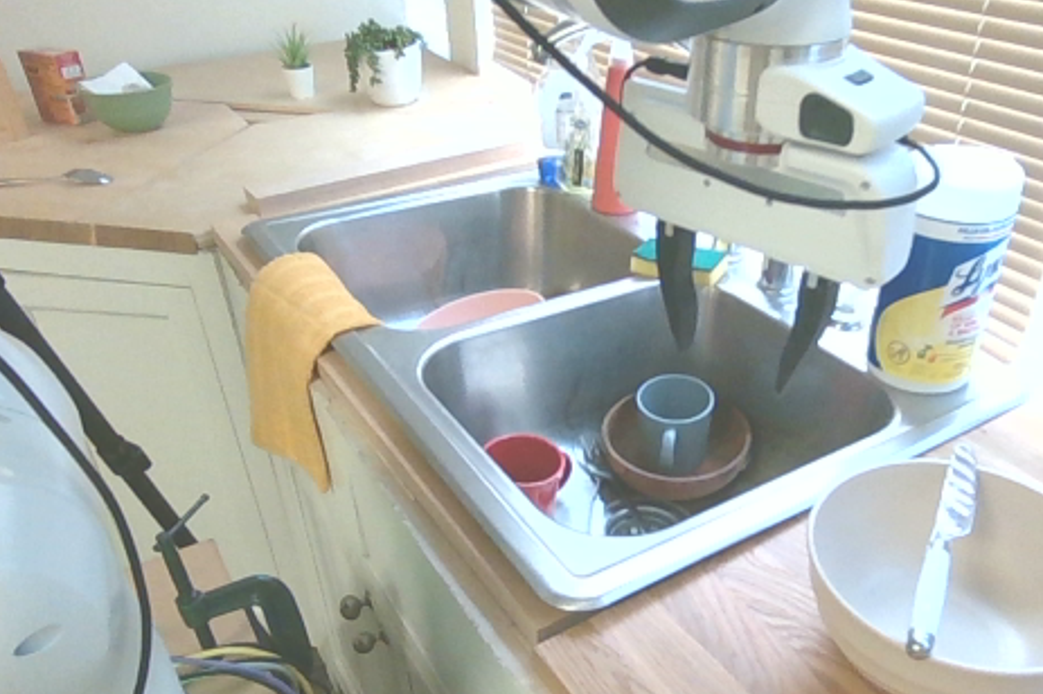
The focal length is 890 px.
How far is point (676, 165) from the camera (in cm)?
55.0
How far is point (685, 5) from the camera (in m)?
0.394
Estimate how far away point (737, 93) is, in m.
0.470
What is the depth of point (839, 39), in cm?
45.9
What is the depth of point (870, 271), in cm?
49.5
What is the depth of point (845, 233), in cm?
49.4
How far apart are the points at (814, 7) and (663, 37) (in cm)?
8.9
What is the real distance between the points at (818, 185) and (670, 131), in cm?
10.3
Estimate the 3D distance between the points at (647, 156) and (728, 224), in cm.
7.0
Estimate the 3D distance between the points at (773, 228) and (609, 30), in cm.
16.0
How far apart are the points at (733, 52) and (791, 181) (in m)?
0.080
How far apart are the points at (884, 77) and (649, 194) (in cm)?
16.2
